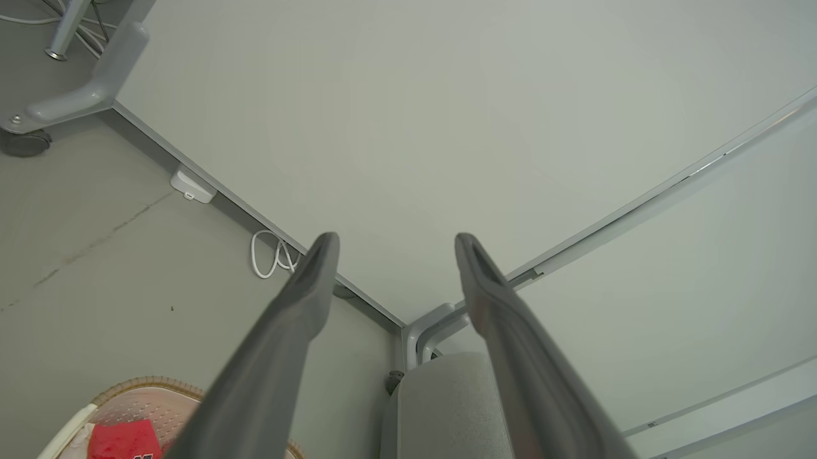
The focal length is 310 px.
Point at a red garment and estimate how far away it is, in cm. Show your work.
Location: (126, 440)
Edge pixels: (90, 439), (156, 439)
Size in pixels = 156 − 90 = 66 px
Actual size ≈ 7.5 cm
Distance from the camera = focal length × actual size / size in pixels = 310 × 7.5 / 66 = 35.2 cm
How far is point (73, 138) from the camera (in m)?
0.59
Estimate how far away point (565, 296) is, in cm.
95.1
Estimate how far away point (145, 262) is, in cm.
57.1
